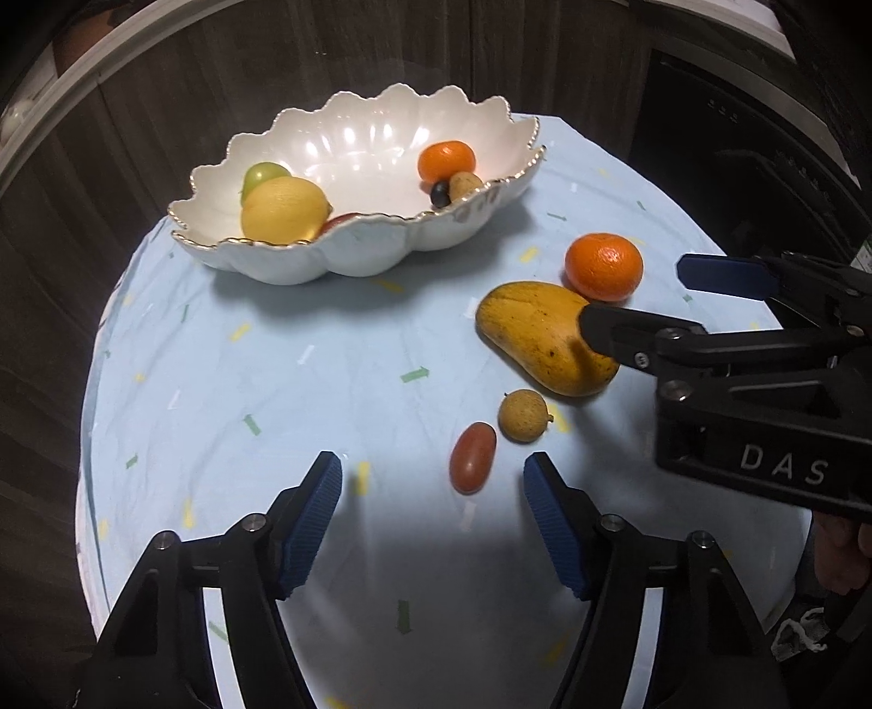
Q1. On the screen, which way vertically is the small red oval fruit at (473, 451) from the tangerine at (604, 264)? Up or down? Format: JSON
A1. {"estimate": "down"}

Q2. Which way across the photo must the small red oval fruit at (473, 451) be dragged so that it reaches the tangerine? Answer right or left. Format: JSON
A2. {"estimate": "right"}

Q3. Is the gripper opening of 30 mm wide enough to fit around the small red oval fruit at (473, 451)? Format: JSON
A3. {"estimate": true}

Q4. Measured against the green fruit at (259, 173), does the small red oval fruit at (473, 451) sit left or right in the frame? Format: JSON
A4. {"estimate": "right"}

